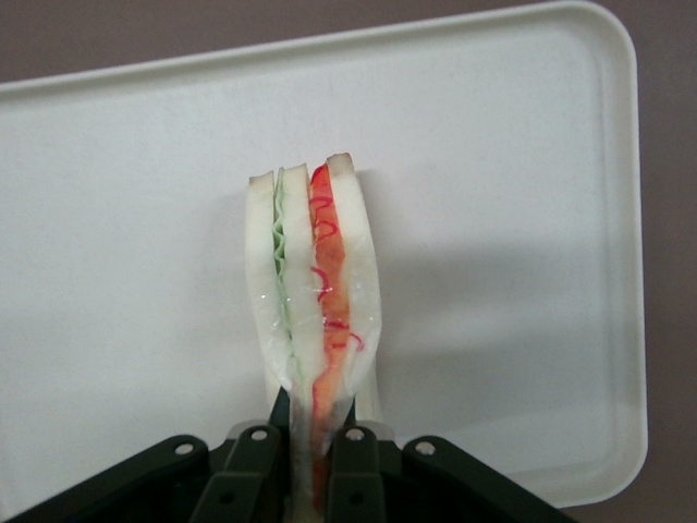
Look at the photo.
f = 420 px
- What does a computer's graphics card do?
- It processes and produces the images shown on the screen.
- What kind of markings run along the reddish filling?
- There are squiggly, bright pinkish-red lines along it.
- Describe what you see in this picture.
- A black gripper holds a sandwich in clear wrapping over a white tray with rounded corners, which rests on a brownish surface.
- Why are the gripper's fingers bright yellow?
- They aren't yellow; the gripper's fingers are black.
- If I'm looking through this camera, how far away is the sandwich @ (317, 295), in m? Reply in plain English.
- I'd say 0.135 m.
